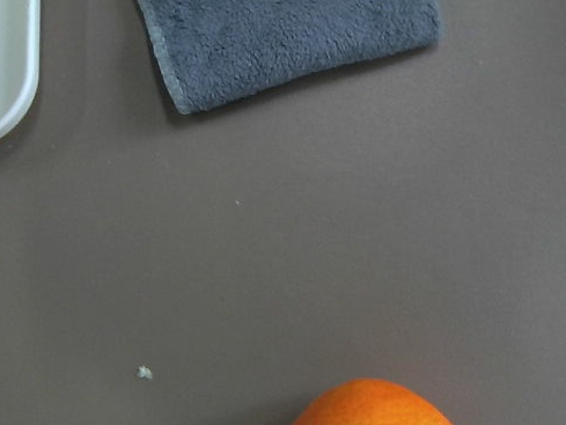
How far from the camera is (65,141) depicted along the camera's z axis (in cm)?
24.5

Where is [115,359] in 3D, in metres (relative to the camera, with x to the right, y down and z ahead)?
(-0.070, 0.062, 0.225)

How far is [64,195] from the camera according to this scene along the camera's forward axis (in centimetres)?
24.0

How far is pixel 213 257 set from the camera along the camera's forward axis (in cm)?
23.0

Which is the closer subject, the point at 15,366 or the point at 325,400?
the point at 325,400

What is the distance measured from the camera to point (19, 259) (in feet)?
0.78

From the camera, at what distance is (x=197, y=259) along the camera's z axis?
0.757 feet

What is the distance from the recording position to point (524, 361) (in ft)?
0.70

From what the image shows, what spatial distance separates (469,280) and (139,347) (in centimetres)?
14.1

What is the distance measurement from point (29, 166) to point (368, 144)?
15.2cm

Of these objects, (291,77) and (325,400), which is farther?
(291,77)

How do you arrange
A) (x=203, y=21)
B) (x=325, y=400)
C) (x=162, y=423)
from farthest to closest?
(x=203, y=21) → (x=162, y=423) → (x=325, y=400)

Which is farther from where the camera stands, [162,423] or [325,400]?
[162,423]

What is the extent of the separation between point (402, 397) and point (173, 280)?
10.6 cm

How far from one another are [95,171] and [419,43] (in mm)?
155

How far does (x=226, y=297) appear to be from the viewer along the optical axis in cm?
22.7

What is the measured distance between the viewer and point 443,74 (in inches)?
9.42

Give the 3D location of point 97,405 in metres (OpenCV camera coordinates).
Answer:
(-0.076, 0.080, 0.222)

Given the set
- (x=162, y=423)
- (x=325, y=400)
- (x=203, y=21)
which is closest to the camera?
(x=325, y=400)

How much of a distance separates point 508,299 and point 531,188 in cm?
4.9

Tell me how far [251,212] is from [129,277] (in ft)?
0.20

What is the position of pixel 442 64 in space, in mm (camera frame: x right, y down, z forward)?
(72, -67, 240)

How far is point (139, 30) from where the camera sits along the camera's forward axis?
0.832 ft
